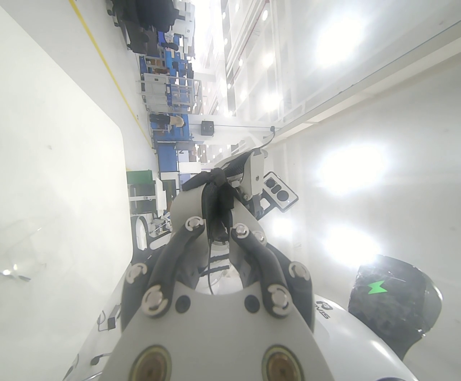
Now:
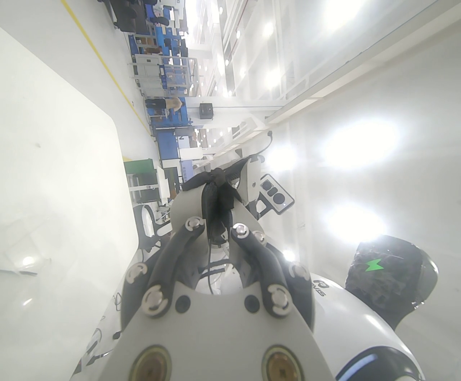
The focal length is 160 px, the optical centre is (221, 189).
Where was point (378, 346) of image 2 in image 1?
[387, 377]
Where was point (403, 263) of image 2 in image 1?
[406, 286]
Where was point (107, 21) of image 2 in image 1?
[121, 42]
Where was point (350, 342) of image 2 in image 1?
[358, 371]
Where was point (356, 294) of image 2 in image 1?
[360, 318]
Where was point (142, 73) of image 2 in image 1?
[149, 90]
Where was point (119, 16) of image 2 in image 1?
[133, 39]
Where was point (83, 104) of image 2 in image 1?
[96, 113]
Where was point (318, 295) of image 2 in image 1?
[322, 317]
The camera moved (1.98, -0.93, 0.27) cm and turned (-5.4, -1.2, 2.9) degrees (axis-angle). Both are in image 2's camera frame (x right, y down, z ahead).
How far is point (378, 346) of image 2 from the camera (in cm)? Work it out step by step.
Same point in image 1: (387, 377)
Lens distortion: small
Without the rotation = (387, 377) rotated by (5.4, 1.2, -2.9) degrees = (386, 340)
Parallax in x = 386 − 378 = 8 px, too small to triangulate
Estimated depth ≈ 30.7 cm
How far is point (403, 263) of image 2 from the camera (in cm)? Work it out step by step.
Same point in image 1: (406, 286)
Lens distortion: small
Without the rotation = (406, 286) rotated by (5.4, 1.2, -2.9) degrees = (409, 259)
Parallax in x = 409 − 403 = 6 px, too small to triangulate
Estimated depth ≈ 45.3 cm
